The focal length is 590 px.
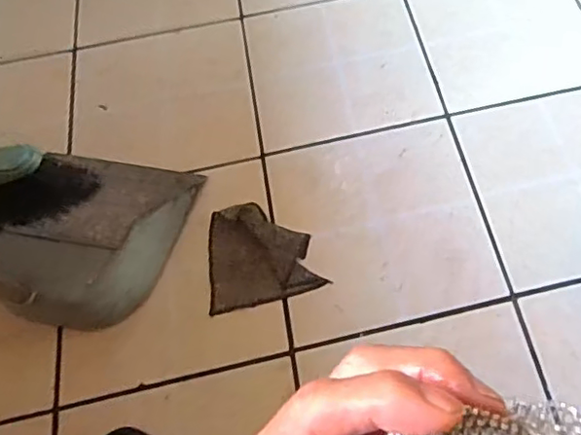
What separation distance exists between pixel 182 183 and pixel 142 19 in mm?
384

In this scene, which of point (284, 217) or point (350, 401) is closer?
point (350, 401)

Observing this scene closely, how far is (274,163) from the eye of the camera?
0.930 metres

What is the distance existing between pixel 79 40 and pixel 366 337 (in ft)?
2.427

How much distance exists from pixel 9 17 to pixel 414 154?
791 mm

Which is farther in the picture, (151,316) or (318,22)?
(318,22)

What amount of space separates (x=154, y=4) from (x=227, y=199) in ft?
1.479

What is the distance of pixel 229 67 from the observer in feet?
3.309

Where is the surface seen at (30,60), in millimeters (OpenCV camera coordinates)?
(-449, -281, 1072)

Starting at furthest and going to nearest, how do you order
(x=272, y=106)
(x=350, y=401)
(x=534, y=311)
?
(x=272, y=106) → (x=534, y=311) → (x=350, y=401)

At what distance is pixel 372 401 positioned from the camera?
0.185m

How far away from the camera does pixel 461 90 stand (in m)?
0.920

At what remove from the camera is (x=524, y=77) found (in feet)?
2.986

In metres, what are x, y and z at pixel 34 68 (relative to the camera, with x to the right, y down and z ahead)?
(-0.440, -0.266, 1.068)

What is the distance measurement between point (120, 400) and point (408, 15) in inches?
29.12

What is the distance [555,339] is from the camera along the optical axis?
76.2 cm

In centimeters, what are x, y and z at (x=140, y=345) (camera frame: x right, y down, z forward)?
(-19.4, 16.5, 85.5)

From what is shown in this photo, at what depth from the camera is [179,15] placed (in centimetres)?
108.3

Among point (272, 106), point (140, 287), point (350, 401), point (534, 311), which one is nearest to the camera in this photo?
point (350, 401)

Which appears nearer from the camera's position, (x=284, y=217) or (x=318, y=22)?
(x=284, y=217)

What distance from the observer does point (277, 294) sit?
84.2 cm

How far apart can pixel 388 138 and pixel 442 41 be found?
215mm

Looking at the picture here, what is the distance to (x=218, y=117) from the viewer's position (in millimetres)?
963
